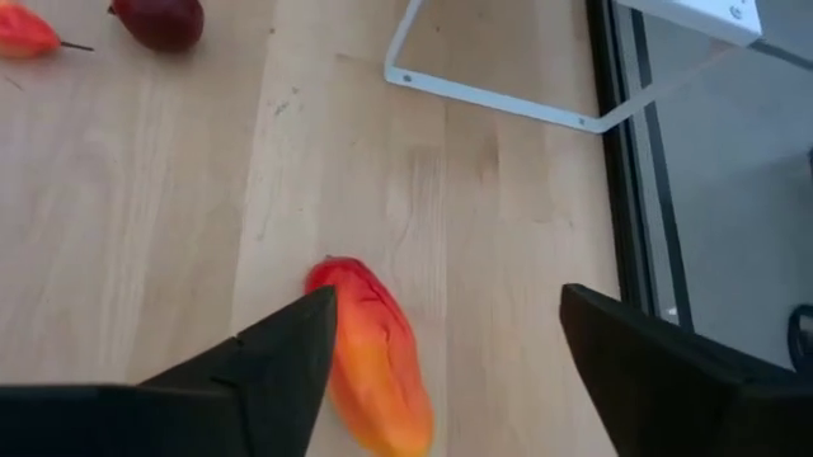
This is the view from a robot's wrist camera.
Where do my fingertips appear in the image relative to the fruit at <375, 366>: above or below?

Above.

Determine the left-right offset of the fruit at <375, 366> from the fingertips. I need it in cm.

2.8 cm to the left.

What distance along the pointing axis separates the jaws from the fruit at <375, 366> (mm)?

About 76 mm.

